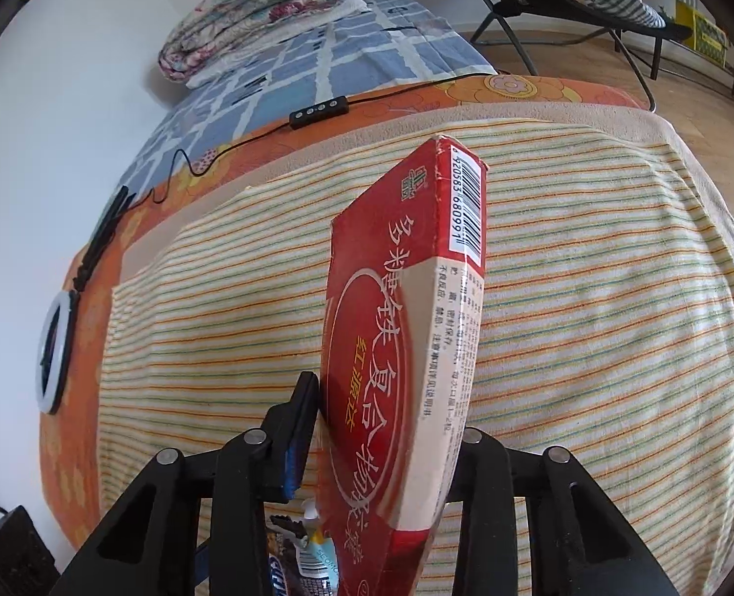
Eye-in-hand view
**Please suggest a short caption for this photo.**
Gripper holding a red medicine box

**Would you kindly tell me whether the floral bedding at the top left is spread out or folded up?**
The floral bedding is folded up.

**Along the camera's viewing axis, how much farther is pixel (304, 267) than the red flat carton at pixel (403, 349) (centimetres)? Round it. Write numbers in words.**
Eleven centimetres

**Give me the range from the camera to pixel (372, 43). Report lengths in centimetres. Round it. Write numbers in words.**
Forty-two centimetres

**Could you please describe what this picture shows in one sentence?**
A black gripper holds a red and white box with Chinese writing above a striped cloth, with bedding and a ring-shaped light in the background.

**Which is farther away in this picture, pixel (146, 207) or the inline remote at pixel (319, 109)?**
Pixel (146, 207)

